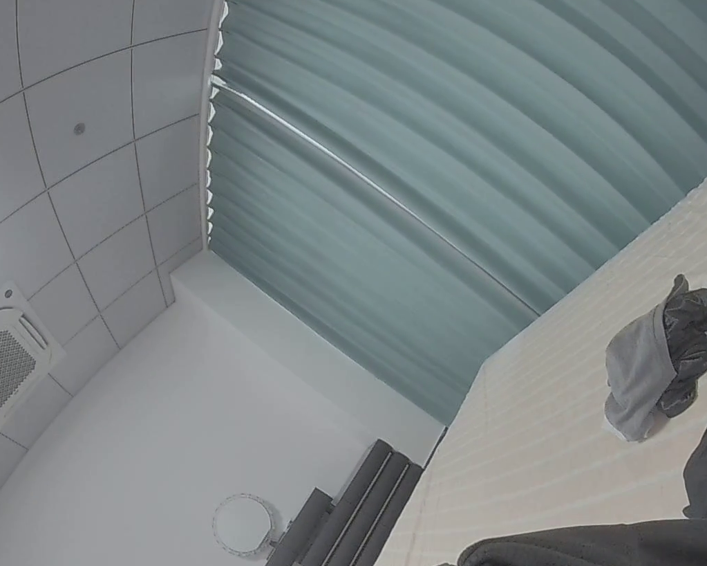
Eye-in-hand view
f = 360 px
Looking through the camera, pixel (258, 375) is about 326 centimetres away.
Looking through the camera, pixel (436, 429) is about 298 centimetres away.
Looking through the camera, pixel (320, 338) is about 329 centimetres away.
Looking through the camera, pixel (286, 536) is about 224 centimetres away.
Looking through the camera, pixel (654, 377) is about 42 centimetres away.
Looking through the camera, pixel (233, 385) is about 318 centimetres away.
